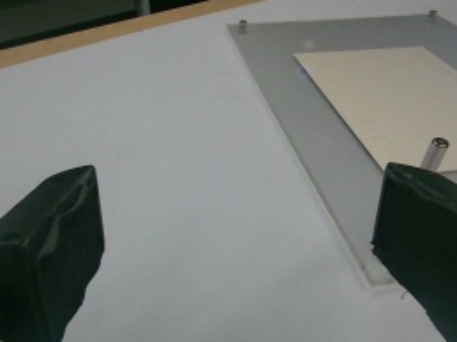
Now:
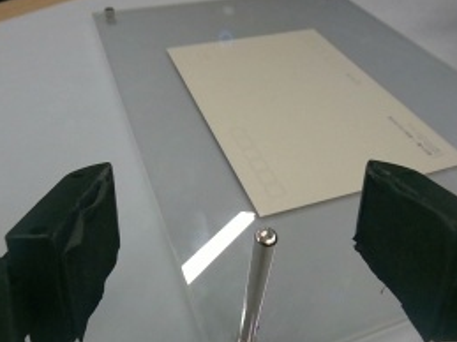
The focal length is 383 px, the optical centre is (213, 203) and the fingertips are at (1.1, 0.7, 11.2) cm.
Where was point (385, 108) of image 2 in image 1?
out of view
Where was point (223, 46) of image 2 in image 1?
[342, 55]
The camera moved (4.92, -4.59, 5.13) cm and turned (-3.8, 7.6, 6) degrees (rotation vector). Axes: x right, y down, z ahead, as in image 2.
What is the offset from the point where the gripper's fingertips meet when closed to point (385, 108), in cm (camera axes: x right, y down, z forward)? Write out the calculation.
Match in image 1: out of view, so can't triangulate
Estimated depth ≈ 25.2 cm
Right of the camera = (x − centre x) × depth ÷ focal length = (385 − 213) × 25.2 ÷ 383 = 11.3 cm
Down from the camera = (y − centre y) × depth ÷ focal length = (108 − 203) × 25.2 ÷ 383 = -6.3 cm
Offset = (right, down, depth) − fingertips = (11.3, -6.3, 25.2) − (1.1, 0.7, 11.2) = (10.2, -7.0, 14.0) cm
If I closed now, would that point be between the fingertips? no
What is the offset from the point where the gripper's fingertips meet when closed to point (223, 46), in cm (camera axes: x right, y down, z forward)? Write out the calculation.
Match in image 1: (342, 55)
Lens distortion: small
Without the rotation = (342, 55) rotated by (3.8, -7.6, -6) degrees = (273, 20)
Disparity in x = 273 − 223 = 50 px
Pixels from centre = 273 − 213 = 60 px
Depth = (focal length × move right − pixels from centre × move ahead) ÷ disparity = (383 × 4.92 − 60 × 5.13) ÷ 50 = (1884.36 − 307.8) ÷ 50 = 1576.56 ÷ 50 = 31.5 cm
Right of the camera = (x − centre x) × depth ÷ focal length = (223 − 213) × 31.5 ÷ 383 = 0.8 cm
Down from the camera = (y − centre y) × depth ÷ focal length = (46 − 203) × 31.5 ÷ 383 = -12.9 cm
Offset = (right, down, depth) − fingertips = (0.8, -12.9, 31.5) − (1.1, 0.7, 11.2) = (-0.3, -13.6, 20.3) cm
If I closed now, would that point be between the fingertips? no
